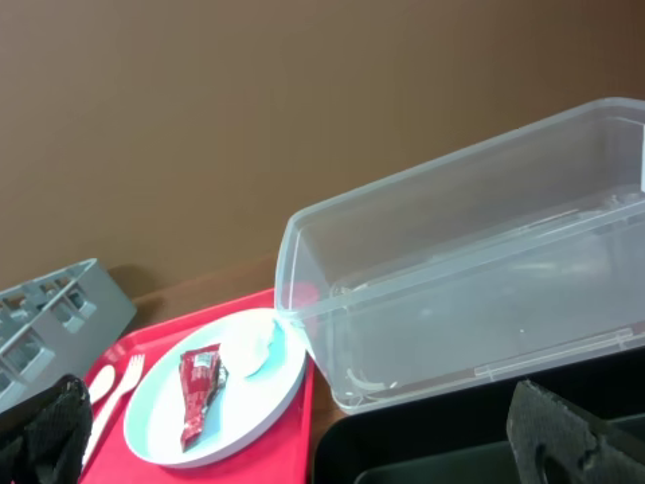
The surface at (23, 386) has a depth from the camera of 45 cm.
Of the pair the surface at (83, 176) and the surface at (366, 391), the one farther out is the surface at (83, 176).
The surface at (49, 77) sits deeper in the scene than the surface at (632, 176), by 15 cm.
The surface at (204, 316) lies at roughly 52 cm from the camera.
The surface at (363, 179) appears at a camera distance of 60 cm.
